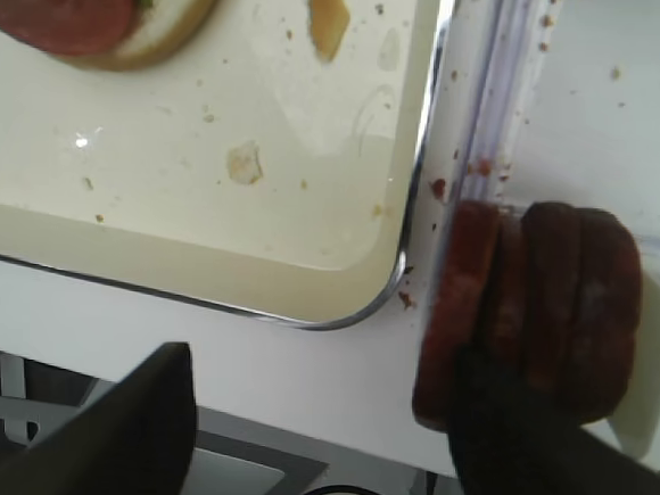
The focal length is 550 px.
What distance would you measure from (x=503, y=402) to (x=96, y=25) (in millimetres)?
143

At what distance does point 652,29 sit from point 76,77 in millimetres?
177

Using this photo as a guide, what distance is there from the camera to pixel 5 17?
6.11 inches

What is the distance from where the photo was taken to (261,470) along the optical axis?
438 mm

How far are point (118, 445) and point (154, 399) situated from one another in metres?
0.01

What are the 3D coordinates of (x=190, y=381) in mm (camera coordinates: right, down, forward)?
(-29, 28, 117)

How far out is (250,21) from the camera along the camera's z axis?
0.556 ft

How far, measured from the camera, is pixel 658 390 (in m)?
0.12

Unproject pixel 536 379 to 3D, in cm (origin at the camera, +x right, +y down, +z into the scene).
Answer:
(4.5, 2.9, 12.4)

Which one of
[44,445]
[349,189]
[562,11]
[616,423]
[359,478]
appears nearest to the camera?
[44,445]

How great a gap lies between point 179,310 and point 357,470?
0.27 meters

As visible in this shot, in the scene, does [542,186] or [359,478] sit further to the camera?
[359,478]

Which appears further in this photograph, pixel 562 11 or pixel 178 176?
pixel 178 176

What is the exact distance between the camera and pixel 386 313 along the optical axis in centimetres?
19.4

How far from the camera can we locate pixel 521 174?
0.552 ft

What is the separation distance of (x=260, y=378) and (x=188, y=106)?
0.10 metres

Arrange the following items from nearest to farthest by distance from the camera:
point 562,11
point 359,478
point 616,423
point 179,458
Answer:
point 179,458, point 616,423, point 562,11, point 359,478

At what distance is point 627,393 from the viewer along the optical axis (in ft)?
0.41

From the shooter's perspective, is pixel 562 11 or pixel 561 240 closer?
pixel 561 240

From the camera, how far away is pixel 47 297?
0.23 meters

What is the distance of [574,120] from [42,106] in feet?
0.58

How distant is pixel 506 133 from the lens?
165 mm

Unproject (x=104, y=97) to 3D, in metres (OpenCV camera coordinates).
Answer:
(-0.077, -0.051, 0.189)
